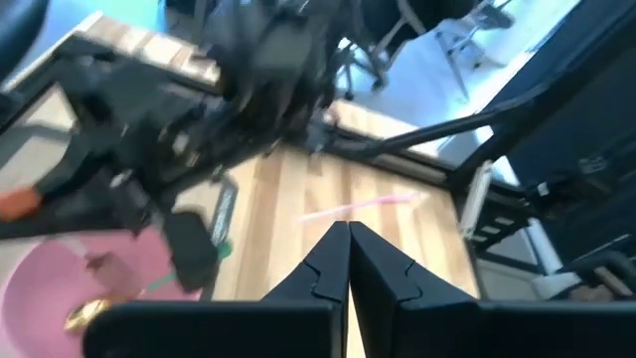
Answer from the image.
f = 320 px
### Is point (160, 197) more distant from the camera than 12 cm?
Yes.

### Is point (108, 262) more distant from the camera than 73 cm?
No.

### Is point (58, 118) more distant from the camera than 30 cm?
Yes.

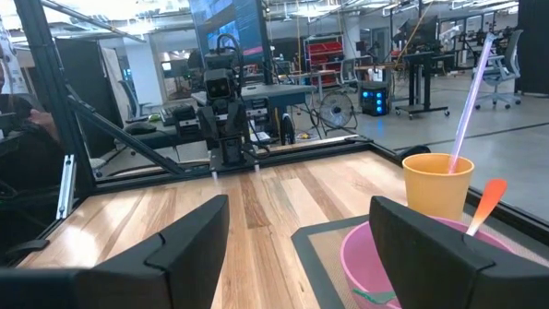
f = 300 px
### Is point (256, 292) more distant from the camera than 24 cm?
Yes.

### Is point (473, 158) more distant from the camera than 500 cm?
No.

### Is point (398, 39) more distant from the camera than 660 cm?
No.

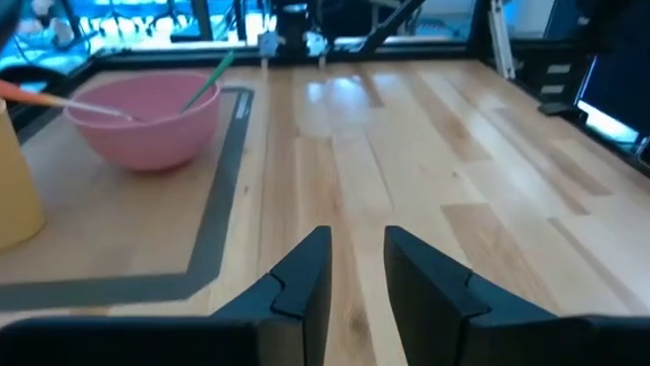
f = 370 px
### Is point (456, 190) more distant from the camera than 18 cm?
Yes.

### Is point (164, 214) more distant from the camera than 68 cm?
No.

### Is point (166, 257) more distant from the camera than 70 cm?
No.

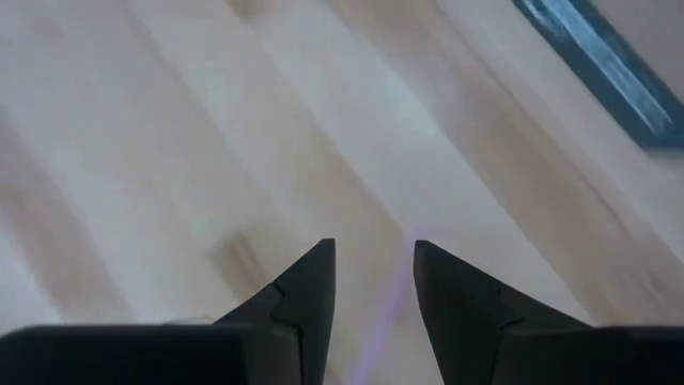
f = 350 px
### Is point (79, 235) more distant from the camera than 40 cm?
No.

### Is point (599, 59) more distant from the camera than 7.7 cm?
Yes.

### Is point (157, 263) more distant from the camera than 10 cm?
Yes.

